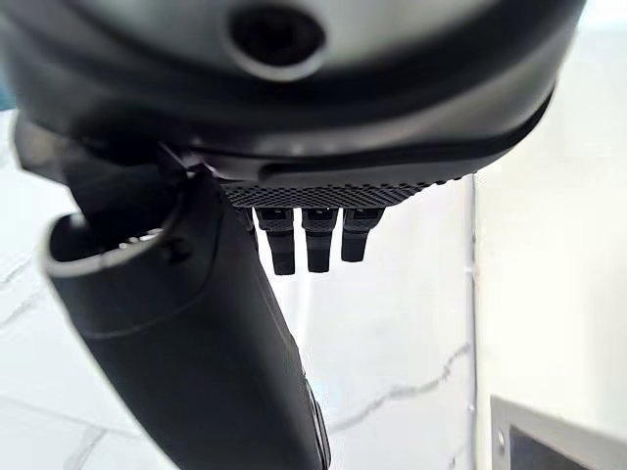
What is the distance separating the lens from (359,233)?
178 millimetres

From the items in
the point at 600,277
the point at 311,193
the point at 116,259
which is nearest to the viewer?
the point at 116,259

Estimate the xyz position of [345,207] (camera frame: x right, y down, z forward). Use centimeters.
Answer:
(1.1, -1.3, 9.6)

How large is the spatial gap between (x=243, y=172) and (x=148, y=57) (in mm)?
24

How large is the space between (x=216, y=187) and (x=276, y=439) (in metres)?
0.06

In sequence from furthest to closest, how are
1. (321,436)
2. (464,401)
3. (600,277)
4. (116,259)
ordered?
(464,401)
(600,277)
(321,436)
(116,259)

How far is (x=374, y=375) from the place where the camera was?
429 mm

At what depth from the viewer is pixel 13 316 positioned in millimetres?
477

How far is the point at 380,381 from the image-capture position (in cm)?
42.7

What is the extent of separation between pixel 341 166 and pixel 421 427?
452 mm

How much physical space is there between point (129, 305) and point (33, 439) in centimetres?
56.8

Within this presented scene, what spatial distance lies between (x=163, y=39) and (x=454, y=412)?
1.626 ft

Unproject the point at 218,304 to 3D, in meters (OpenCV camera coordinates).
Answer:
(-0.018, 0.011, 0.058)

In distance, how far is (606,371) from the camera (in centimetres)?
26.1

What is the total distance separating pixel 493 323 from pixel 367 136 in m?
0.47

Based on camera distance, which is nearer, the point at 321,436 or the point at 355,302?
the point at 321,436

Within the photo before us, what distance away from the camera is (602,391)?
0.27 meters

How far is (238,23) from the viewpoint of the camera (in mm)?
40

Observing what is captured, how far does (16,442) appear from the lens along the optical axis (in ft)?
1.32

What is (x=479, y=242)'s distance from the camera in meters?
0.48

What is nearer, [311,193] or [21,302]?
[311,193]

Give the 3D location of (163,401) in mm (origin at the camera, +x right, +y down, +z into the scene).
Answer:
(-30, 31, 60)

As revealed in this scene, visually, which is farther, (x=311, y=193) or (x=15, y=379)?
(x=15, y=379)
